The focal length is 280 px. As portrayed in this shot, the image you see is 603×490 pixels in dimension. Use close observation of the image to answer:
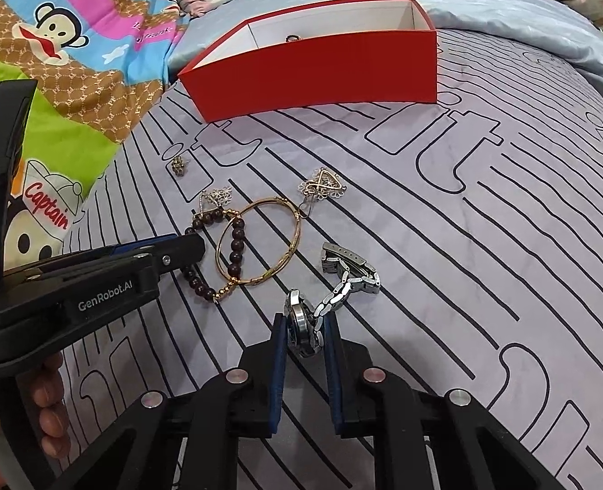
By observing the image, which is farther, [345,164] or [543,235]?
[345,164]

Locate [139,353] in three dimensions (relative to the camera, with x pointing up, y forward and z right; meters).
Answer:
(-0.071, 0.153, -0.108)

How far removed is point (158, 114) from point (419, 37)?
34.3 centimetres

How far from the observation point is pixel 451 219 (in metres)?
0.14

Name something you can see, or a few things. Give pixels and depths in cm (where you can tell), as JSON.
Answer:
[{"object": "silver metal watch", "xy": [350, 287], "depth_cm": 13.3}, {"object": "light blue pillow", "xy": [530, 9]}]

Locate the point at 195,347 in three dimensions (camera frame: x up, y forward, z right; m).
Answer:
(-0.058, 0.146, -0.061)

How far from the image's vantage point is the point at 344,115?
8.18 inches

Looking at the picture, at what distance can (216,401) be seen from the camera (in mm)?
59

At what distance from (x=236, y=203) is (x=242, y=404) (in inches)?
5.91

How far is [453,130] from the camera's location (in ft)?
0.56

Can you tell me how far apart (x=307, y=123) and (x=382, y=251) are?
0.427ft

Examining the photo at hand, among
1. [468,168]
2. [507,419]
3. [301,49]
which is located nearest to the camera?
[507,419]

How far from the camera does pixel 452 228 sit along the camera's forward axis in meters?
0.14

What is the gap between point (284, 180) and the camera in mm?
190

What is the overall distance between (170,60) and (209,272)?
0.47 meters

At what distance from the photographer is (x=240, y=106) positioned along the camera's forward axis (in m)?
0.24

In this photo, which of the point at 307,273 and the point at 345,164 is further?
the point at 345,164

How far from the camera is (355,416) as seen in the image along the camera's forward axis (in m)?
0.06
